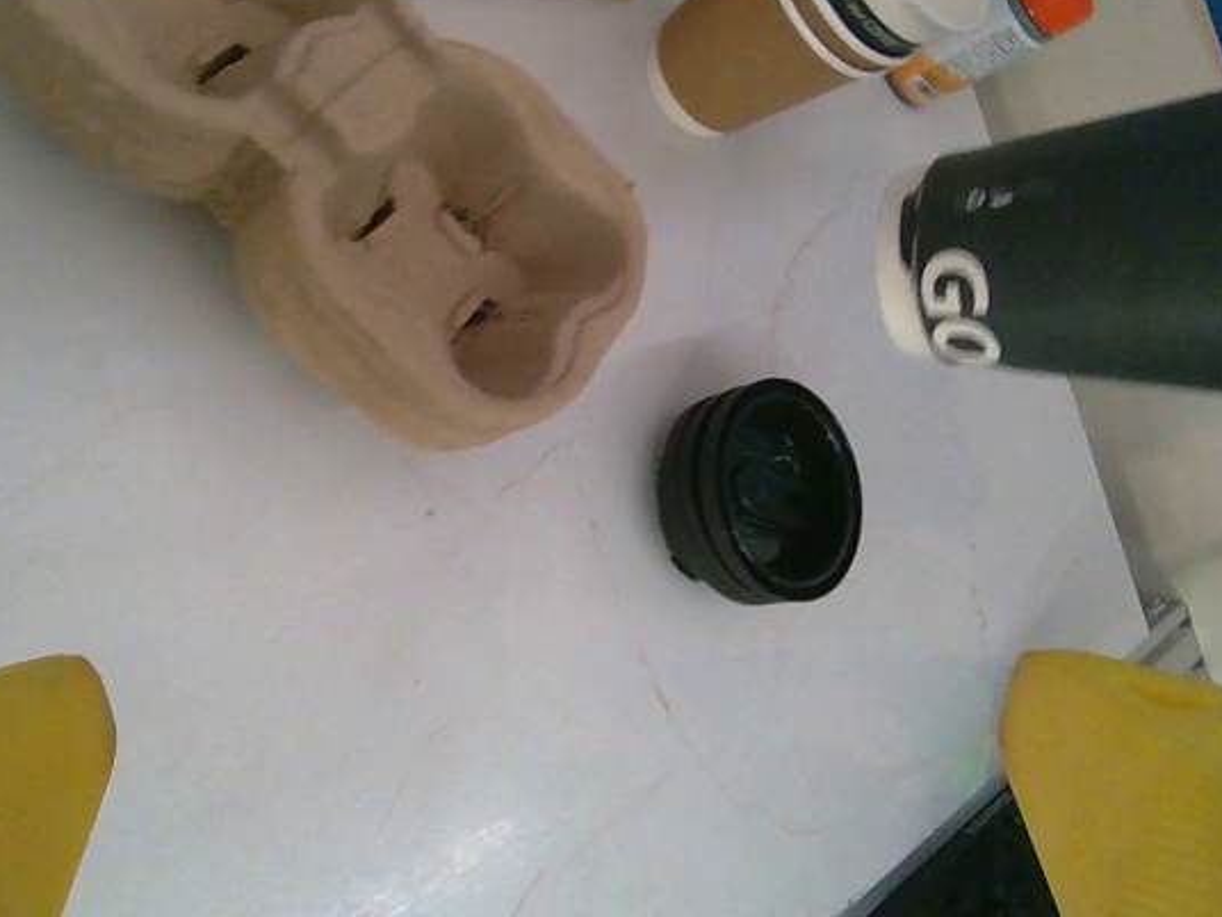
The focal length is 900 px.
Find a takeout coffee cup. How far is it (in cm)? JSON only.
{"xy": [1095, 242], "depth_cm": 21.9}
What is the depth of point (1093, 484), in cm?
60.7
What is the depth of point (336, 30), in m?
0.243
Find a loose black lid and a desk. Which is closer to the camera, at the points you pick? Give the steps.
Loose black lid: pixel (760, 491), depth ≈ 37.3 cm
Desk: pixel (220, 573), depth ≈ 27.2 cm
Depths: 27.2 < 37.3
Closer: desk
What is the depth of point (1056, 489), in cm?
57.5
